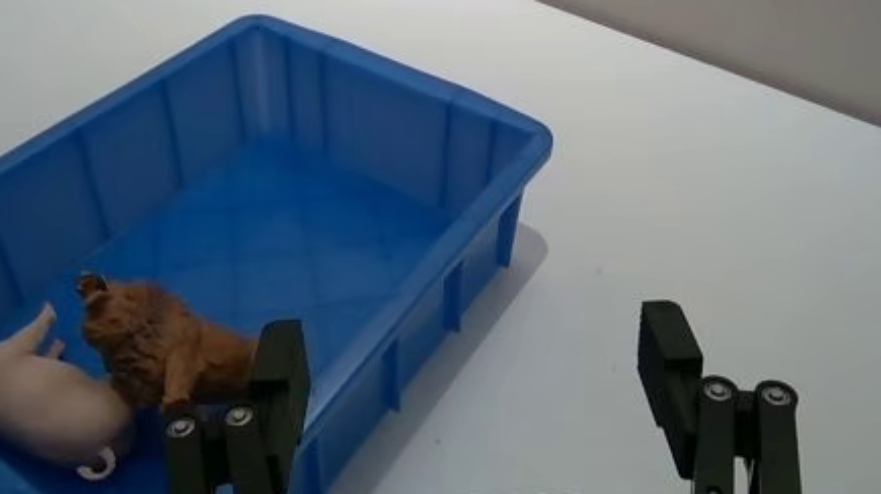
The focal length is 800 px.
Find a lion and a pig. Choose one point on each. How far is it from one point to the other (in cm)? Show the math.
Lion: pixel (161, 343), depth ≈ 27.5 cm
Pig: pixel (19, 391), depth ≈ 27.8 cm
Offset in the image plane ≈ 5.5 cm
Depth offset = 27.8 − 27.5 = 0.3 cm
Total distance = √(offset in the image plane² + depth offset²) = √(5.5² + 0.3²) = 5.5 cm
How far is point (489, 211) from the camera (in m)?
0.315
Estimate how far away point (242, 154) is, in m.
0.431
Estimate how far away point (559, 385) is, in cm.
33.8
